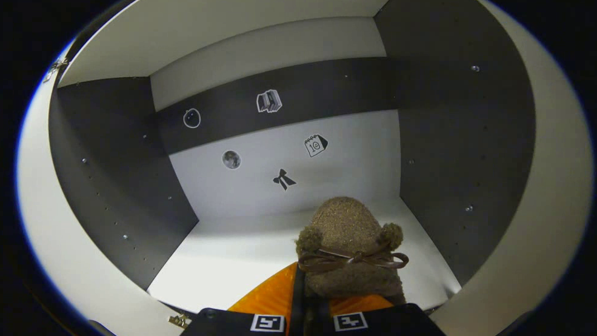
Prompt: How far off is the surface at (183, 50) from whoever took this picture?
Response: approx. 27.7 centimeters

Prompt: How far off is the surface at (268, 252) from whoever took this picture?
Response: approx. 30.9 centimeters

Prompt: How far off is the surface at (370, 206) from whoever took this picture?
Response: approx. 39.0 centimeters

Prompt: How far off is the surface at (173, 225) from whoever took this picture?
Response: approx. 35.8 centimeters

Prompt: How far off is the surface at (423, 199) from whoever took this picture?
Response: approx. 27.2 centimeters

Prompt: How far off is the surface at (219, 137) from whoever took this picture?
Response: approx. 37.6 centimeters

